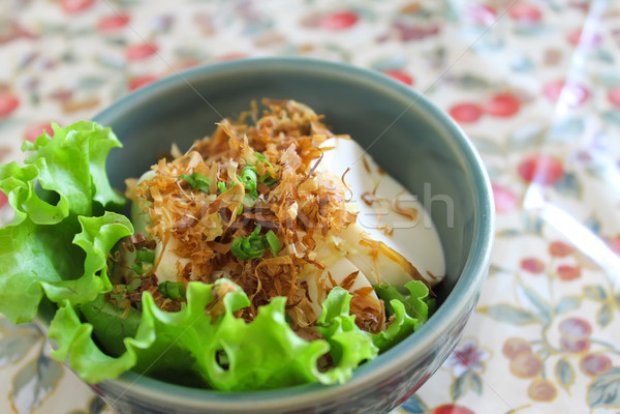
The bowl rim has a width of 116 mm.
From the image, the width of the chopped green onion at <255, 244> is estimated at 10 mm.
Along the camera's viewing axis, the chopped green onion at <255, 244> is 272 mm out.
